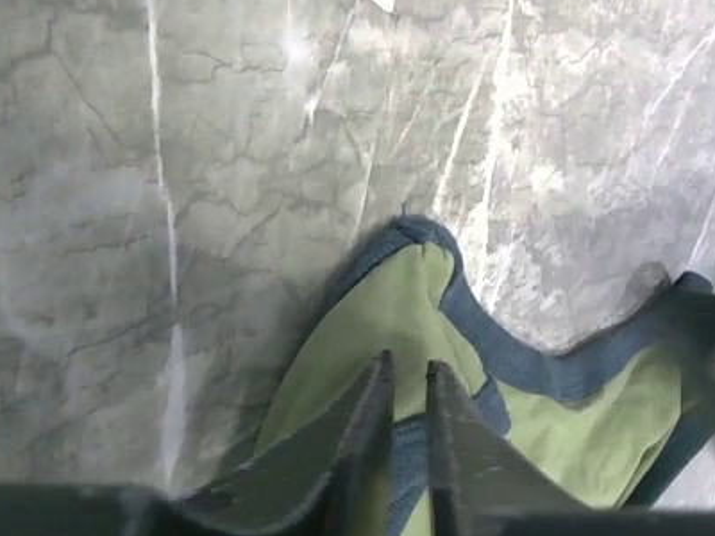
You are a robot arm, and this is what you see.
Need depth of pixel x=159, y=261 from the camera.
135 millimeters
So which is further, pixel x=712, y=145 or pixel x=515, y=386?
Pixel x=712, y=145
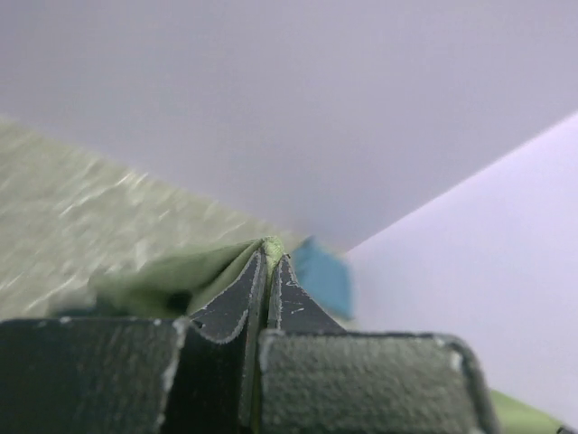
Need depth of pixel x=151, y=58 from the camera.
584 millimeters
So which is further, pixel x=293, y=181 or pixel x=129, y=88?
Pixel x=293, y=181
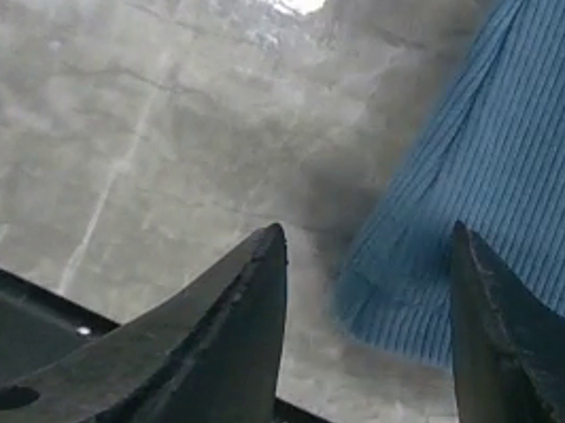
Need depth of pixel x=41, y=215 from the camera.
179 millimeters
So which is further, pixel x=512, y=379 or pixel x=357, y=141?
Pixel x=357, y=141
